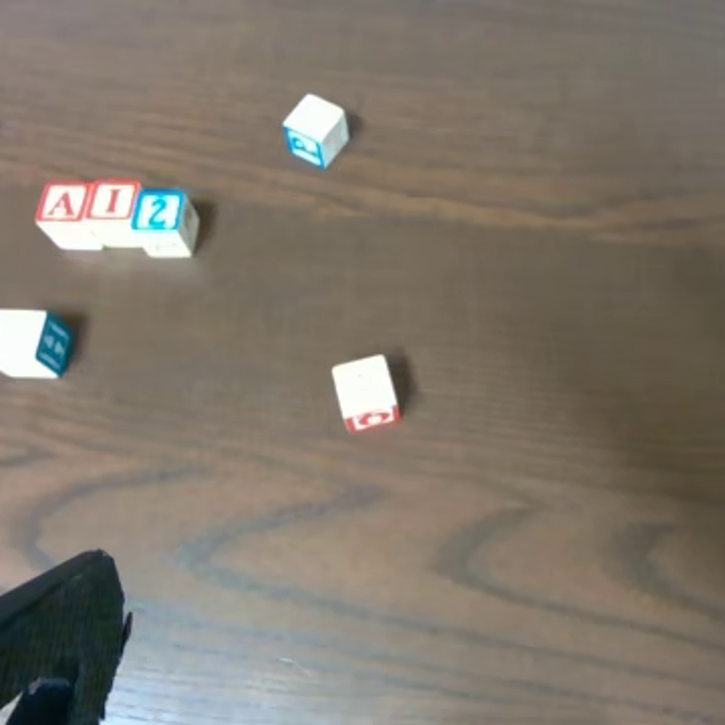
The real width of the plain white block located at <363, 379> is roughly 2.9 cm.
